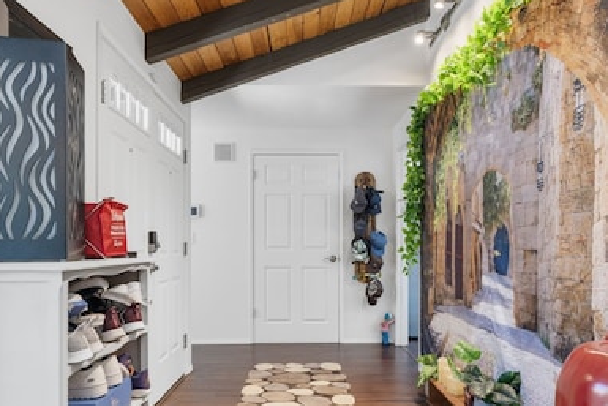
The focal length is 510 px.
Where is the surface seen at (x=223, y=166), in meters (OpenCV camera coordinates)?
(-0.84, -0.37, 5.34)

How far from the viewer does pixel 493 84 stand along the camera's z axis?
2530mm

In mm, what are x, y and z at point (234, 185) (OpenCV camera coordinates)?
(-723, -170, 5323)

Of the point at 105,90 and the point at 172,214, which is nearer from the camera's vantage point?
the point at 105,90

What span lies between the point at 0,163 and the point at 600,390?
1629mm

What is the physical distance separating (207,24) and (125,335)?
200cm

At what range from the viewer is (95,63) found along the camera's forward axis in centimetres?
249

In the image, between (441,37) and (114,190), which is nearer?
(114,190)

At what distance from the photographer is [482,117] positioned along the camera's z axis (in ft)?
8.80

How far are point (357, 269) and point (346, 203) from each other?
71 centimetres

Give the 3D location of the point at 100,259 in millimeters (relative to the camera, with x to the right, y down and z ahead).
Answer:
(-654, 185, 1623)

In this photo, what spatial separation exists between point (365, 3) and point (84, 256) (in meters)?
2.67

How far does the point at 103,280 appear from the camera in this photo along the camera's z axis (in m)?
1.81

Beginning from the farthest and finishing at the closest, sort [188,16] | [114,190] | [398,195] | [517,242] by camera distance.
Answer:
[398,195] > [188,16] > [114,190] > [517,242]

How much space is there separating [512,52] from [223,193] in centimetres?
353

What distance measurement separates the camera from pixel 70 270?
1.43 metres

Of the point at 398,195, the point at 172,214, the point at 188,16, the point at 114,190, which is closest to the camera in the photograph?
the point at 114,190

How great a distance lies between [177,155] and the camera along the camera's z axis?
3.90 meters

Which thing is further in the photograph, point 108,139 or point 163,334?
point 163,334

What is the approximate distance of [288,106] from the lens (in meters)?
4.65

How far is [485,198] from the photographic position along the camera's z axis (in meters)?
2.62

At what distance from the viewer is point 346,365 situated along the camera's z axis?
4235 mm

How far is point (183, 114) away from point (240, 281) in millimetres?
1911
